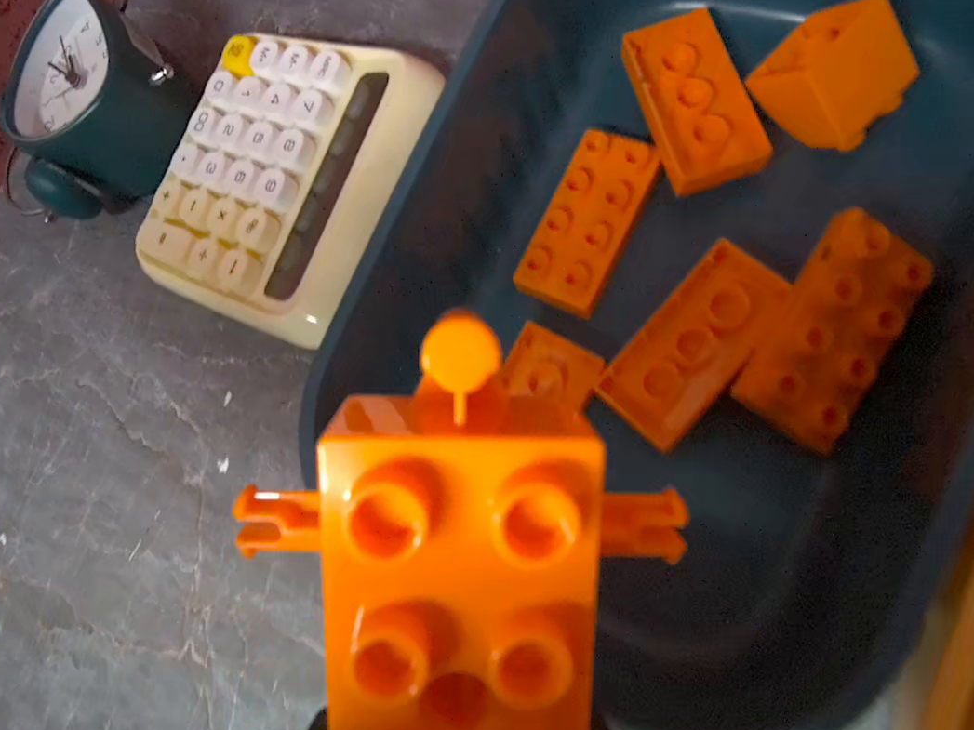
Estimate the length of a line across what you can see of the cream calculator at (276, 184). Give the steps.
Physical size: about 12.5 cm
Edge pixels: (216, 311), (344, 43)
Apparent size = sqrt((344 - 216)^2 + (311 - 43)^2) = 297 px
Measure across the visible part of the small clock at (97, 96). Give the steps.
Physical size: about 8.6 cm
Edge pixels: (25, 173), (150, 42)
Apparent size = sqrt((150 - 25)^2 + (173 - 42)^2) = 181 px
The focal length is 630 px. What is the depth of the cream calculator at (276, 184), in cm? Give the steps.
Depth = focal length * physical size / apparent size = 630 * 12.5 / 297 = 26.5 cm
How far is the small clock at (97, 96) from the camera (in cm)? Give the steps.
Depth = focal length * physical size / apparent size = 630 * 8.6 / 181 = 29.9 cm
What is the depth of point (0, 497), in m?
0.33
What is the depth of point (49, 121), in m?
0.31
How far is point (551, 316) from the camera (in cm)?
24.0
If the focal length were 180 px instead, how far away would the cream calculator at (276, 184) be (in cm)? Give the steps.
Depth = focal length * physical size / apparent size = 180 * 12.5 / 297 = 7.6 cm
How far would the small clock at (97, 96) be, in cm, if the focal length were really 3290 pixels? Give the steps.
Depth = focal length * physical size / apparent size = 3290 * 8.6 / 181 = 156.3 cm
